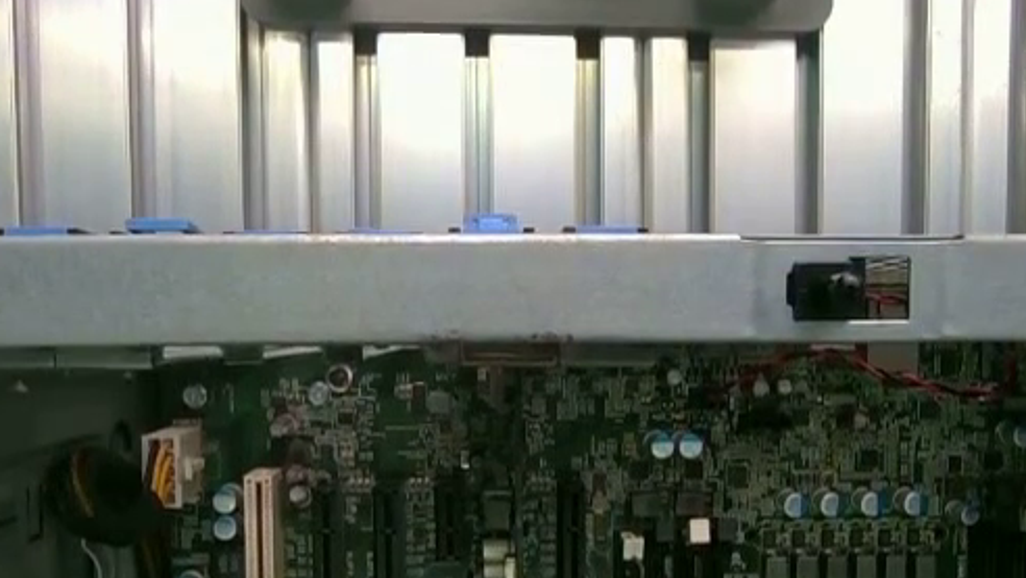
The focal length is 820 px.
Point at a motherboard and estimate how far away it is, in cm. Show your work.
Pixel: (745, 518)
Edge pixels: (174, 554), (964, 554)
Apparent size = 964 − 174 = 790 px
Actual size ≈ 27.2 cm
Distance = focal length × actual size ÷ apparent size = 820 × 27.2 ÷ 790 = 28.2 cm
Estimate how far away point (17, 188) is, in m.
0.288
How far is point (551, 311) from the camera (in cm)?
12.7
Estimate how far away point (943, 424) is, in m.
0.283
